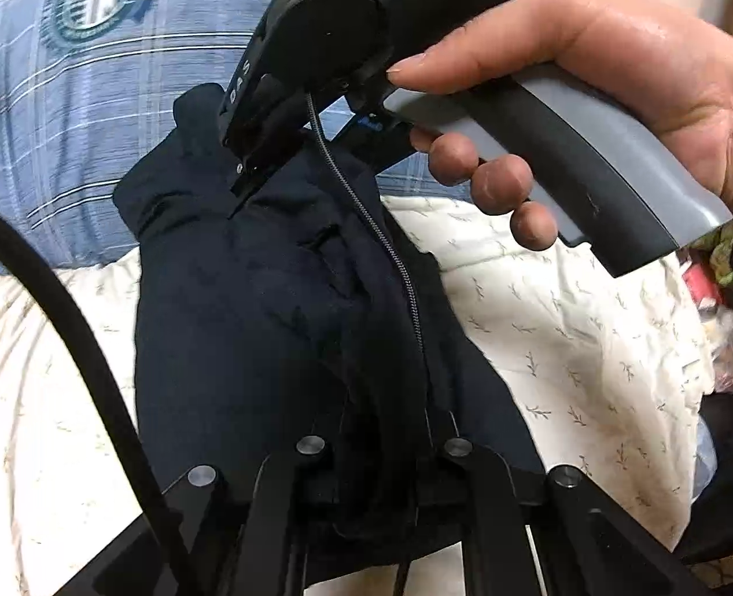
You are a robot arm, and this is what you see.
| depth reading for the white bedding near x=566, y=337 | 33 centimetres |
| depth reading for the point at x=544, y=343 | 32 centimetres |
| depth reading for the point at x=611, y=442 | 26 centimetres |
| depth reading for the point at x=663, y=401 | 29 centimetres |
